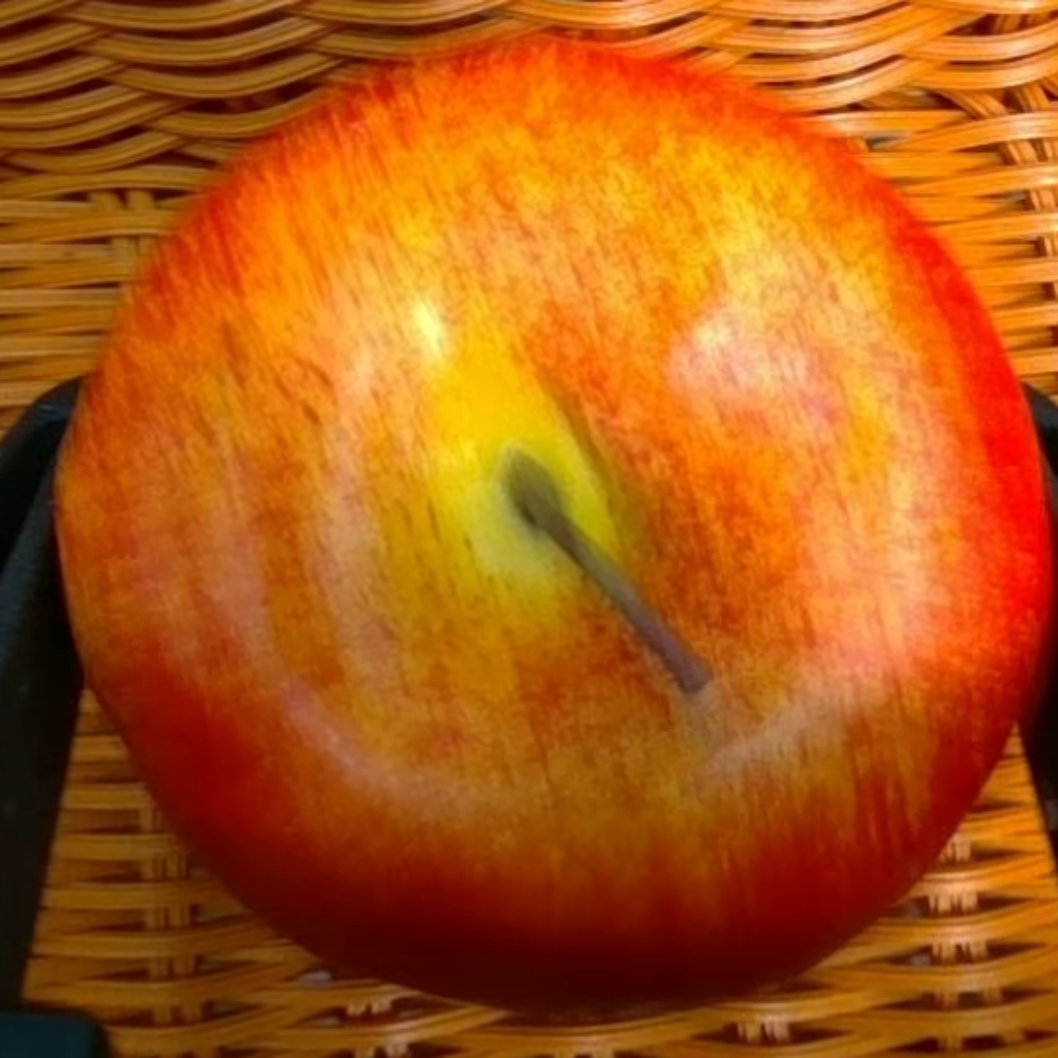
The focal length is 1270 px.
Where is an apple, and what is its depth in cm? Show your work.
Location: (552, 525)
Edge pixels: (150, 263), (967, 808)
Size in the image = sqrt((967 - 150)^2 + (808 - 263)^2) = 982 px
True size: about 6.4 cm
Distance = focal length * true size / size in the image = 1270 * 6.4 / 982 = 8.3 cm
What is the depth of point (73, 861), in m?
0.159
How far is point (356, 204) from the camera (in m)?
0.080
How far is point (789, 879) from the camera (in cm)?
8.3
